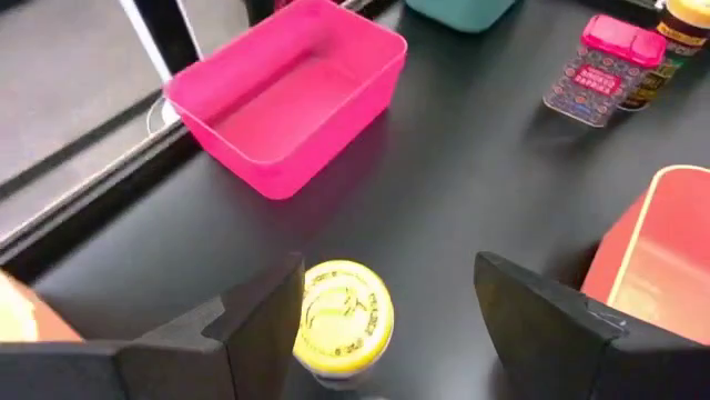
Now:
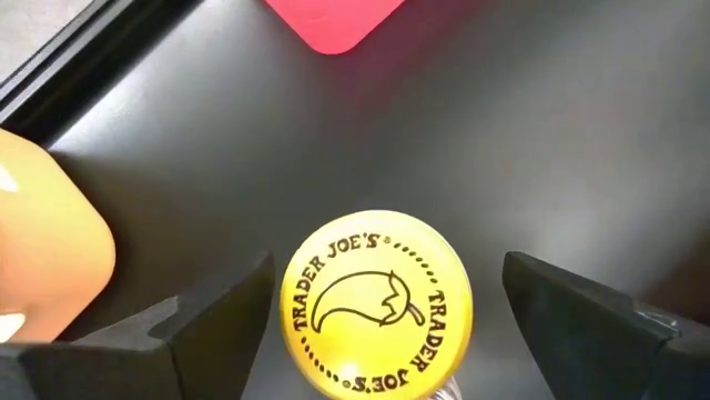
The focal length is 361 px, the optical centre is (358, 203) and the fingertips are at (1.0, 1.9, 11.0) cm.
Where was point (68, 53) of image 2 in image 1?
[68, 213]
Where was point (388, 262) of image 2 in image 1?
[344, 282]
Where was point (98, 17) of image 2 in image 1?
[96, 187]
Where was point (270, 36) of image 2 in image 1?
[229, 193]
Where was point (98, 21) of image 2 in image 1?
[96, 189]
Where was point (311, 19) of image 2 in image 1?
[260, 179]
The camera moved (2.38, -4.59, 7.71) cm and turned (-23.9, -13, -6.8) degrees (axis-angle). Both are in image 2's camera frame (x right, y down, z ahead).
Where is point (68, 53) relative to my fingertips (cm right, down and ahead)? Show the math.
Match in image 1: (68, 213)
Lens distortion: small
Without the rotation = (68, 213) rotated by (23.9, 13, 6.8) degrees = (174, 35)
Disparity in x = 174 - 68 = 106 px
Pixels from centre = 174 - 358 = -184 px
Depth = (focal length * move right - pixels from centre * move ahead) / disparity = (361 * 2.38 - (-184) * 7.71) / 106 = (859.18 - (-1418.64)) / 106 = 2277.82 / 106 = 21.5 cm
Right of the camera: about -17.5 cm
Down from the camera: about -9.0 cm
Offset = (right, down, depth) - fingertips = (-17.5, -9.0, 21.5) - (1.0, 1.9, 11.0) = (-18.5, -10.9, 10.5) cm
Between the fingers? no
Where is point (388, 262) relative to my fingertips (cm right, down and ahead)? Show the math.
Match in image 1: (344, 282)
Lens distortion: small
Without the rotation = (344, 282) rotated by (23.9, 13, 6.8) degrees = (427, 132)
Disparity in y = 132 - 262 = -130 px
Pixels from centre = 132 - 203 = -71 px
Depth = (focal length * move down - pixels from centre * move ahead) / disparity = (361 * (-4.59) - (-71) * 7.71) / (-130) = (-1656.99 - (-547.41)) / (-130) = -1109.58 / (-130) = 8.5 cm
Right of the camera = (x - centre x) * depth / focal length = (388 - 358) * 8.5 / 361 = 0.7 cm
Down from the camera = (y - centre y) * depth / focal length = (262 - 203) * 8.5 / 361 = 1.4 cm
Offset = (right, down, depth) - fingertips = (0.7, 1.4, 8.5) - (1.0, 1.9, 11.0) = (-0.3, -0.5, -2.5) cm
Between the fingers? maybe
